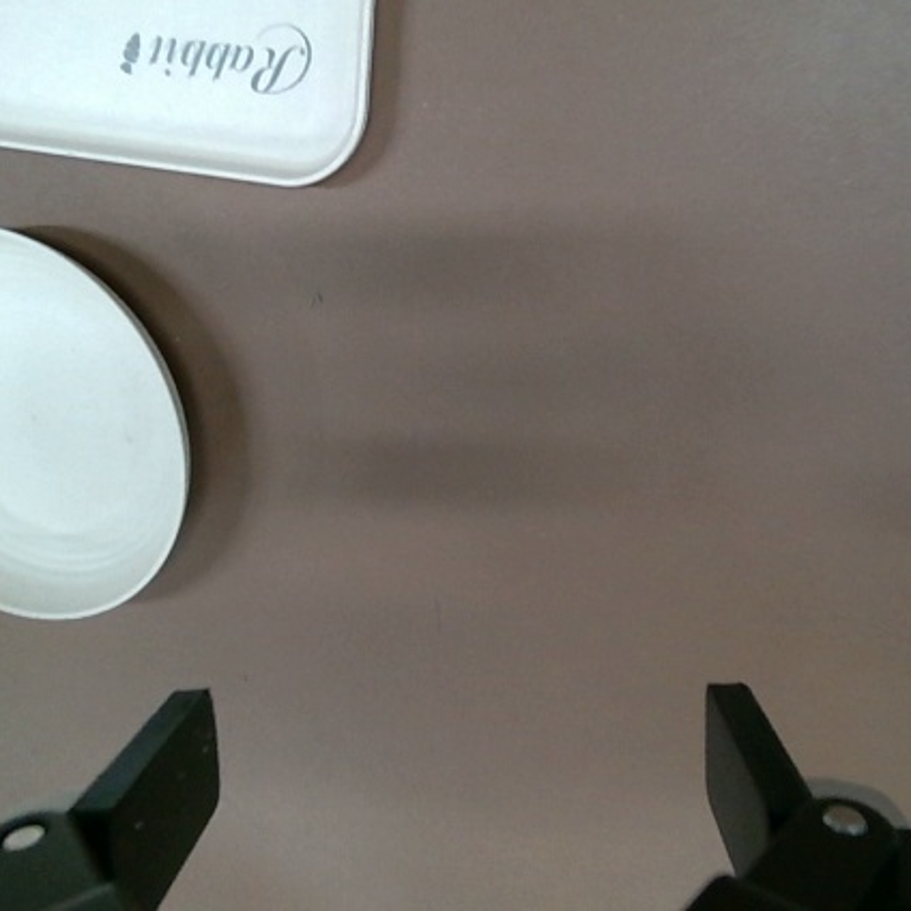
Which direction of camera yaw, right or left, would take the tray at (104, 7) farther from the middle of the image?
right
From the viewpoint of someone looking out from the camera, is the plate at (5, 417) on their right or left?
left
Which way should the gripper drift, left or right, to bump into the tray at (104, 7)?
left
